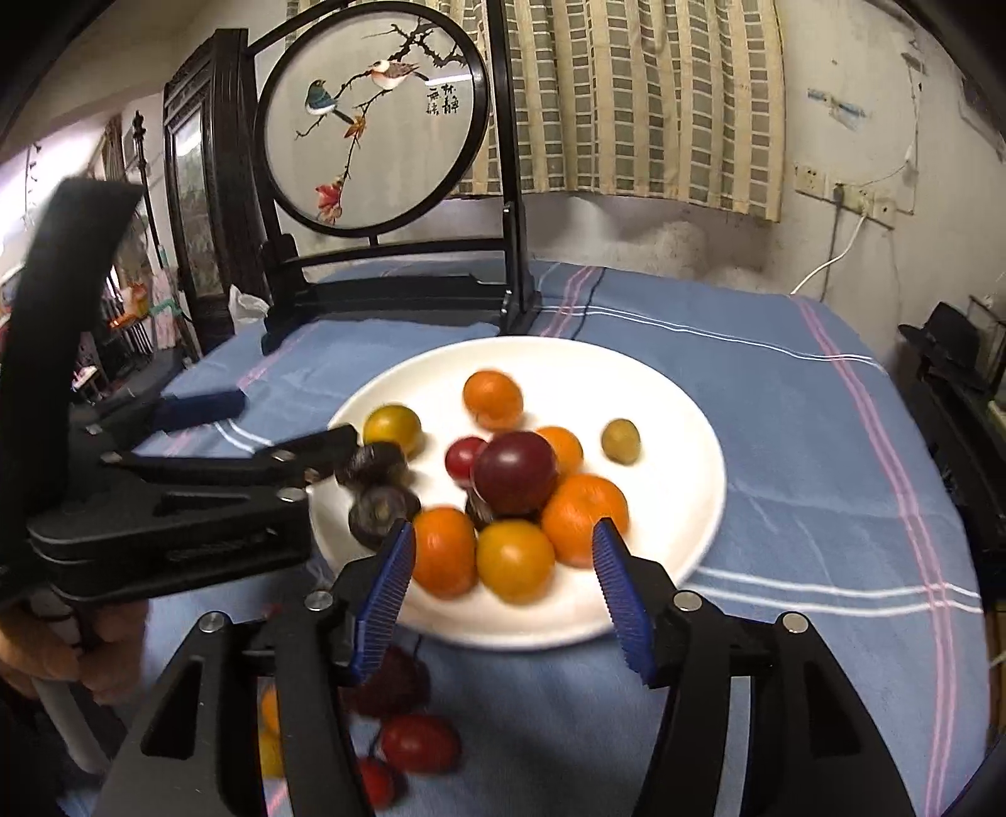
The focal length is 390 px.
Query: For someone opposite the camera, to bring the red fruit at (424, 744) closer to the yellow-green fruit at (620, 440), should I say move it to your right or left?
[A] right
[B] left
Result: B
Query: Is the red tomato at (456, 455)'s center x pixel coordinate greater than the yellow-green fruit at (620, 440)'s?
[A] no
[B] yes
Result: A
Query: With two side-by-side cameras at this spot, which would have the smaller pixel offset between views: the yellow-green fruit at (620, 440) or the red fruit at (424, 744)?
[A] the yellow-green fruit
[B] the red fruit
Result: A
